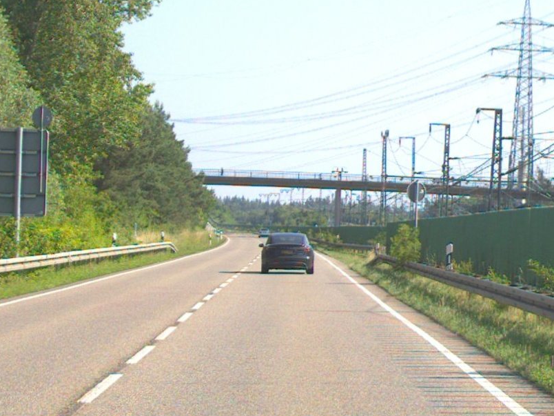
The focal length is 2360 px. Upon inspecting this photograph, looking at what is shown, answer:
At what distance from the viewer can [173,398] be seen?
20.7 m

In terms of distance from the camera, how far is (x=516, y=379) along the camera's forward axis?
24.2 m

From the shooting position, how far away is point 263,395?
21.2 m

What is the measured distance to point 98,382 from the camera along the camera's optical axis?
893 inches

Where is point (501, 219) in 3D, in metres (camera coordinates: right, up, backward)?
(4.32, -0.23, -45.27)

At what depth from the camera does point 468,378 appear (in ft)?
79.5

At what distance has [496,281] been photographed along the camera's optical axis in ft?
144

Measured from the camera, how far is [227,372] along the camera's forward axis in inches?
965

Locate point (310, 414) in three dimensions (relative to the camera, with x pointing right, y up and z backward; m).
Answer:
(0.27, -1.67, -19.15)

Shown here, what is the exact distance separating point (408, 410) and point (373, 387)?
2.73 m

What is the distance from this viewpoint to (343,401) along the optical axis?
2039cm

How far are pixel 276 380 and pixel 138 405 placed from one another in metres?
3.70

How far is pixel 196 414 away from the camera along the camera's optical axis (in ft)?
62.3

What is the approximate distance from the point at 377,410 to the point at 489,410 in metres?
0.97

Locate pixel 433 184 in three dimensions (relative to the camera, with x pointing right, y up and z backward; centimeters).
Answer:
(454, 68, -6856)

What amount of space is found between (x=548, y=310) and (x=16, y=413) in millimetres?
17123
